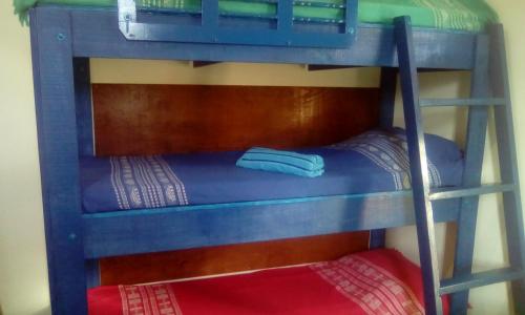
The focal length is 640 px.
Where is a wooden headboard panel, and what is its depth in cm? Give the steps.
Position in the image: (225, 118)
Edge pixels: (95, 120), (378, 113)
Span in the image = √((378 − 95)² + (120 − 113)²) = 283 px
Real span ≈ 179.5 cm
Distance from the camera = focal length × real span ÷ span in the image = 640 × 179.5 ÷ 283 = 405.9 cm
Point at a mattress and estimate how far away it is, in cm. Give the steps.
Position in the image: (257, 185)
Edge pixels: (81, 188), (462, 160)
Span in the image = √((462 − 81)² + (188 − 160)²) = 382 px
Real span ≈ 186.3 cm
Distance from the camera = focal length × real span ÷ span in the image = 640 × 186.3 ÷ 382 = 312.1 cm
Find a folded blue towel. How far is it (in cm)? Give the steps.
Position in the image: (282, 162)
Edge pixels: (238, 159), (323, 167)
Span in the image = √((323 − 238)² + (167 − 159)²) = 85 px
Real span ≈ 41.9 cm
Distance from the camera = focal length × real span ÷ span in the image = 640 × 41.9 ÷ 85 = 315.5 cm
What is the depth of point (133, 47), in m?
2.68
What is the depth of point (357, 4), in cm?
294.6
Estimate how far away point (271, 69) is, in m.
4.13
